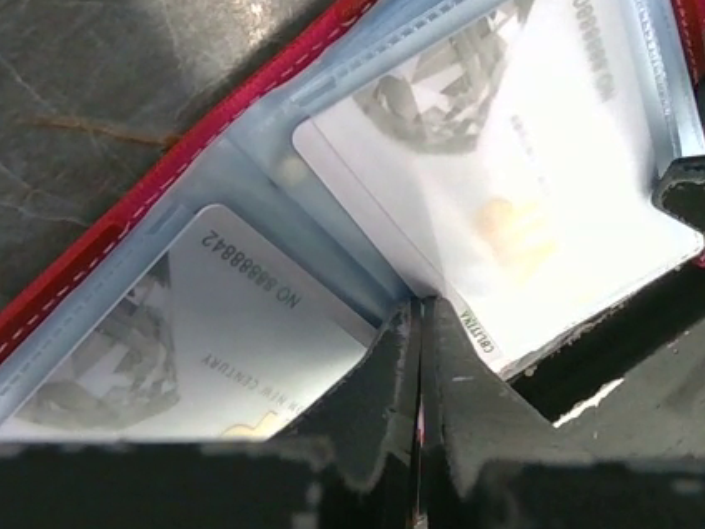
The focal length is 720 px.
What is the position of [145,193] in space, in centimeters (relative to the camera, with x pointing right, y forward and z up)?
(-3.0, 10.9, 1.1)

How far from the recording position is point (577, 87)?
0.122 m

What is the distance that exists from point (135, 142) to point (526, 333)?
93 millimetres

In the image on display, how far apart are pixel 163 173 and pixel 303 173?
2.1 centimetres

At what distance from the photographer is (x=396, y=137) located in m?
0.116

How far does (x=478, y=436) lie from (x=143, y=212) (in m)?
0.060

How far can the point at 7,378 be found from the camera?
0.368 ft

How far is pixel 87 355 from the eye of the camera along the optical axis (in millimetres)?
114

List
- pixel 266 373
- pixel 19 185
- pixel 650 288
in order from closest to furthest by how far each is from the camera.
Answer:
1. pixel 19 185
2. pixel 266 373
3. pixel 650 288

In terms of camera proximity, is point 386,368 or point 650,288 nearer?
point 386,368

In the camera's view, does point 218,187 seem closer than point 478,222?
Yes

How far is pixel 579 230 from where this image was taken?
14.3cm

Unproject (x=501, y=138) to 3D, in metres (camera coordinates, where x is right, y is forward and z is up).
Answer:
(0.026, 0.123, 0.022)

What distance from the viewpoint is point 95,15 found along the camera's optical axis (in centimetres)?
9.4

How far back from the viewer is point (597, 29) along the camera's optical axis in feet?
0.383

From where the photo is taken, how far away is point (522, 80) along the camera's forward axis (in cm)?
11.7

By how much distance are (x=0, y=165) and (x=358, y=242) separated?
55mm

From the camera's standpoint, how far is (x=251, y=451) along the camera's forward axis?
1.37 inches

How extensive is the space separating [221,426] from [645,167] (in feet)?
0.314

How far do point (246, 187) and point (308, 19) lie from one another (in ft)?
0.088

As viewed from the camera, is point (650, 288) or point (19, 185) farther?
point (650, 288)

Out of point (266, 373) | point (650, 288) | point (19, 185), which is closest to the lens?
point (19, 185)

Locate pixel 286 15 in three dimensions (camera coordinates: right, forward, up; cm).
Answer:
(-0.9, 10.5, 3.6)
